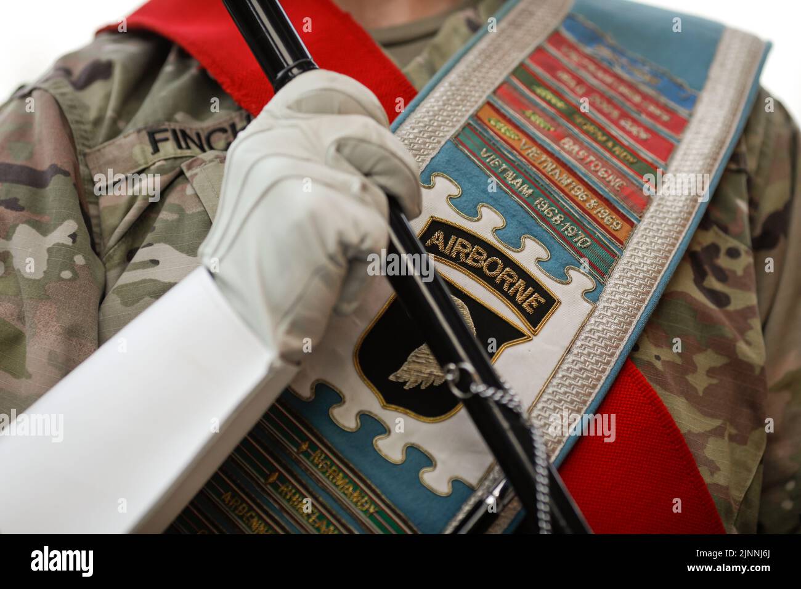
Input: How much extra distance from the camera does the airborne tab patch at (x=490, y=270) have compared with the white glove at (x=307, y=209)?
Output: The depth gap between the white glove at (x=307, y=209) and the farther airborne tab patch at (x=490, y=270) is 9.6 centimetres.
Input: How much extra distance from the camera does the surface at (x=109, y=106) have compared with the surface at (x=260, y=28)?
Output: The depth gap between the surface at (x=260, y=28) and the farther surface at (x=109, y=106) is 9.4 centimetres.
Input: Tell me the distance from the viewpoint to the surface at (x=519, y=252).
Output: Along the camera's viewing axis, the surface at (x=519, y=252) is 49.0 centimetres out.
Input: From this vantage point, how far off is the surface at (x=589, y=264)?
Output: The surface at (x=589, y=264) sits 50.2 centimetres from the camera.
Input: How far would I have to move to get from the airborne tab patch at (x=490, y=270) to the white glove at (x=307, y=209) in a straight line?
Output: The white glove at (x=307, y=209) lies at a distance from the airborne tab patch at (x=490, y=270) of about 13.0 centimetres.
Input: How far do you reckon the surface at (x=519, y=252) is from the surface at (x=109, y=106)?
Output: The estimated distance from the surface at (x=109, y=106) to the surface at (x=519, y=252) is 24.6 centimetres.
